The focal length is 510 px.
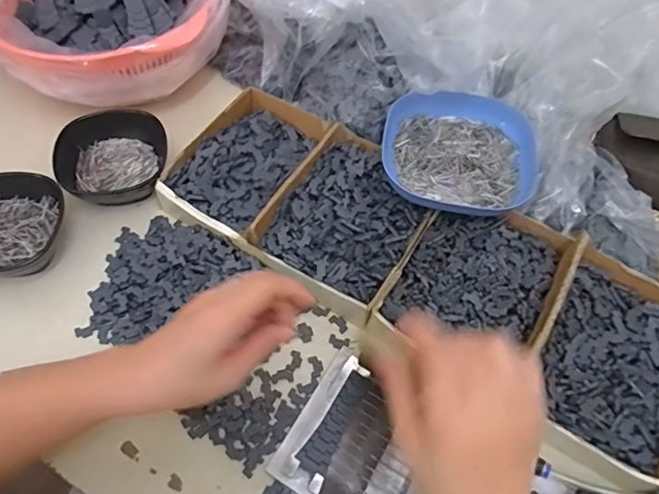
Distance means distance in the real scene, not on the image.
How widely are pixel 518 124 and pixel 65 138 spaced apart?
1.495 feet

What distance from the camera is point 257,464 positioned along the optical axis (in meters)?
0.394

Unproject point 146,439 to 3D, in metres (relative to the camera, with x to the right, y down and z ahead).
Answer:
(-0.148, 0.155, 0.399)

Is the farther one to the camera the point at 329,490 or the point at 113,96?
the point at 113,96

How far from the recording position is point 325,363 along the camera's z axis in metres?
0.443

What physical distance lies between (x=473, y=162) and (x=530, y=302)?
0.474 feet

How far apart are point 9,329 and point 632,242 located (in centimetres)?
58.0

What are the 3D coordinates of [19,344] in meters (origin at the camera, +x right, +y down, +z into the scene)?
(-0.275, 0.086, 0.432)

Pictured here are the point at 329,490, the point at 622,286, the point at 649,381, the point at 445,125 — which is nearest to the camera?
the point at 329,490

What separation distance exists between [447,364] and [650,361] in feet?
0.875

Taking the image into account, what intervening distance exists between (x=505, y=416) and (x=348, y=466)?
0.158m

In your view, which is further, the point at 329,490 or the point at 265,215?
the point at 265,215

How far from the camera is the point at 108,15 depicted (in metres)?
0.523

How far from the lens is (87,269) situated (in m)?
0.469

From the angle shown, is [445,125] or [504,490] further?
[445,125]

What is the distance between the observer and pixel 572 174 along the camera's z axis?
510mm

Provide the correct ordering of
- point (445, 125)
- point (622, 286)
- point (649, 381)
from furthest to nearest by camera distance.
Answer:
point (445, 125) > point (622, 286) > point (649, 381)

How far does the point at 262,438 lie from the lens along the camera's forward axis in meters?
0.403

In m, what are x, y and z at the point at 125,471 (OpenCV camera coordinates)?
(-0.159, 0.175, 0.386)

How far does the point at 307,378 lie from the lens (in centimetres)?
43.4

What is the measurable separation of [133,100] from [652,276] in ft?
1.777

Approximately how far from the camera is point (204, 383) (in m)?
0.305

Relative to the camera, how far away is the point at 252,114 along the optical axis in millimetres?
559
